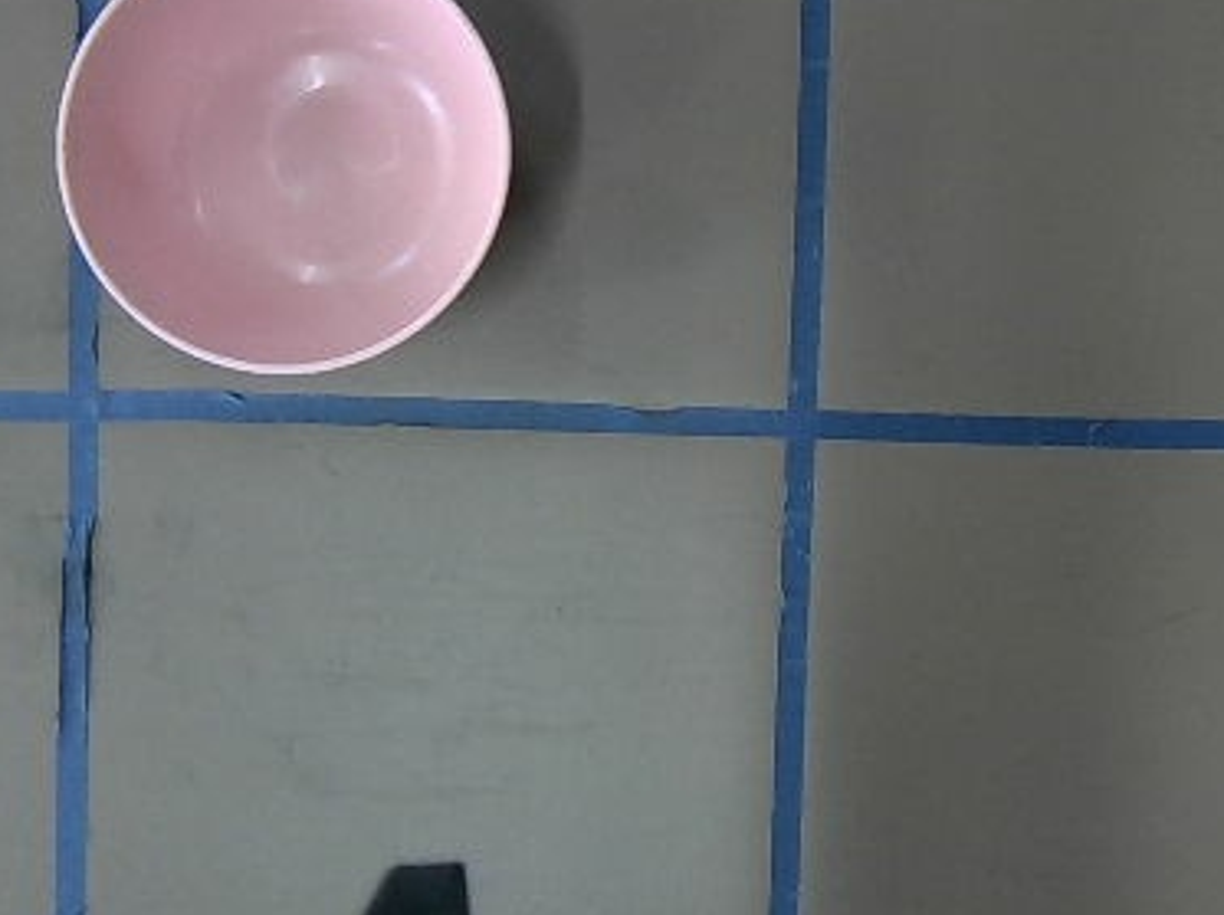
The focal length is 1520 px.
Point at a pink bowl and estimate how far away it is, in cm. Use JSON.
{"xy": [283, 149], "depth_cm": 50.3}
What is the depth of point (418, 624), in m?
0.513
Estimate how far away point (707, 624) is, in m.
0.515
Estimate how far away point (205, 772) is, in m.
0.513
